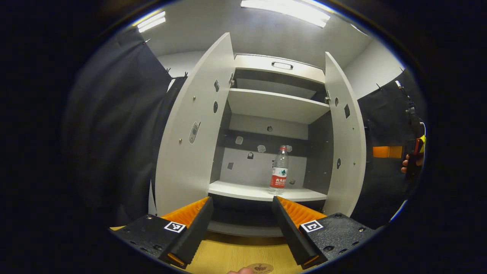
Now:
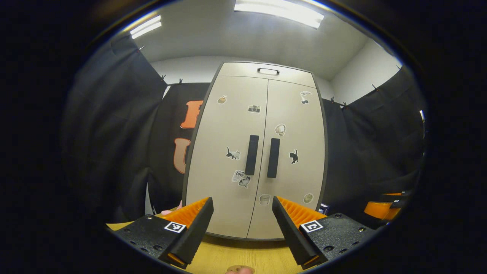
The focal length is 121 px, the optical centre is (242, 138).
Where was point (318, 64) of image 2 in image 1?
[323, 63]
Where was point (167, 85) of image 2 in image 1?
[172, 78]
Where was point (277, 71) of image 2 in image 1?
[290, 66]
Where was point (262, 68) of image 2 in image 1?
[276, 62]
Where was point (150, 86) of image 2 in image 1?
[155, 79]
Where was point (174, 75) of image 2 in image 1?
[179, 68]
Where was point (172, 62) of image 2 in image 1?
[176, 58]
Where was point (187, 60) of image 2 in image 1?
[191, 56]
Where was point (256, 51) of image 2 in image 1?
[262, 48]
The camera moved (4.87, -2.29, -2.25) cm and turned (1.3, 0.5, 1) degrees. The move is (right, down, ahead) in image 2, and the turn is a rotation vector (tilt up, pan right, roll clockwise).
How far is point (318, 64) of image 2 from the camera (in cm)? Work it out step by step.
Match in image 1: (323, 63)
Lens distortion: too large to triangulate
Depth ≈ 152.6 cm
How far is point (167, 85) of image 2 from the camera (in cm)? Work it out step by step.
Match in image 1: (172, 78)
Lens distortion: too large to triangulate
Depth ≈ 104.2 cm
